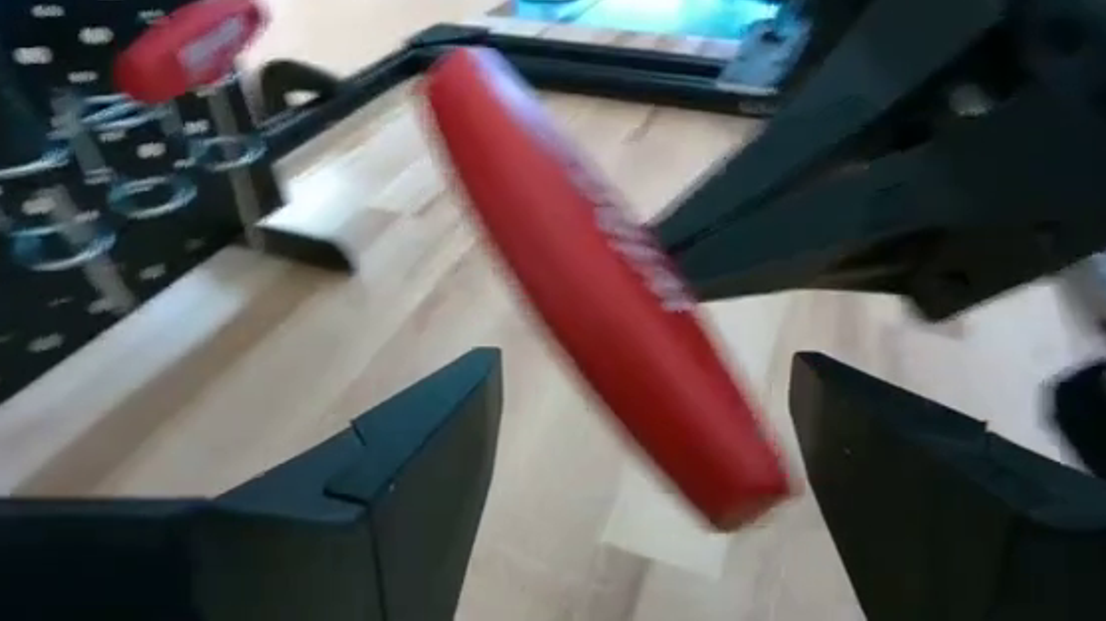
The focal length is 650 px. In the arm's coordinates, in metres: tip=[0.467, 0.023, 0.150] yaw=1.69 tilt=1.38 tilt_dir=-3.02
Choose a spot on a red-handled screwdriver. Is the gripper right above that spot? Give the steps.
Red-handled screwdriver: pixel (178, 62)
Where the gripper would land: (648, 384)
Gap right in the picture: about -0.170 m
Gap up in the picture: about 0.167 m
Picture right, in the arm's axes = (cos(yaw), sin(yaw)) = (cos(1.69), sin(1.69)) = (-0.119, 0.993)
Picture up, in the arm's axes = (-sin(yaw), cos(yaw)) = (-0.993, -0.119)
Move = gap right * picture right + gap up * picture up = -0.170 * (-0.119, 0.993) + 0.167 * (-0.993, -0.119) = (-0.146, -0.189) m
Goal = tip + move = (0.467, 0.023) + (-0.146, -0.189) = (0.321, -0.166) m
Distance to move = sqrt((-0.146)^2 + (-0.189)^2) = 0.239 m
Lined up (within 0.02 m)? 0.239 >= 0.02, so no
